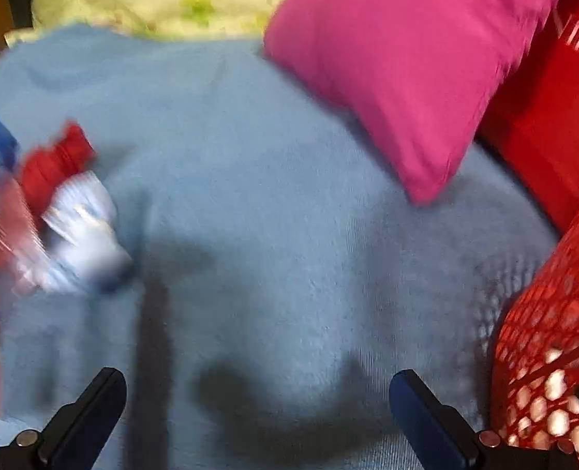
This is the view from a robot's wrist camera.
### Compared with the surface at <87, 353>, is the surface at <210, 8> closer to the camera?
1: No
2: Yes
1

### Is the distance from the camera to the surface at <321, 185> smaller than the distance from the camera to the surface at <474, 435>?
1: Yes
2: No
2

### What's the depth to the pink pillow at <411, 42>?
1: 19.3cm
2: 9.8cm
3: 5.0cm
1

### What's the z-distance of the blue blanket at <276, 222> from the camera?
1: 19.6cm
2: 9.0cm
1

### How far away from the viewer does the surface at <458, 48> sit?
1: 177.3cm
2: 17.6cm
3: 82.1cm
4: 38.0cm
2

